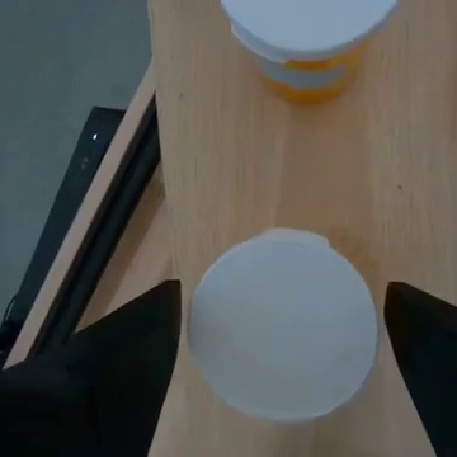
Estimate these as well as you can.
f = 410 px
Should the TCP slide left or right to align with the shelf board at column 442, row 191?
Right, no doubt.

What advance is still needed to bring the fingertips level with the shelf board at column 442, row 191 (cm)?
Approximately 5.1 cm.

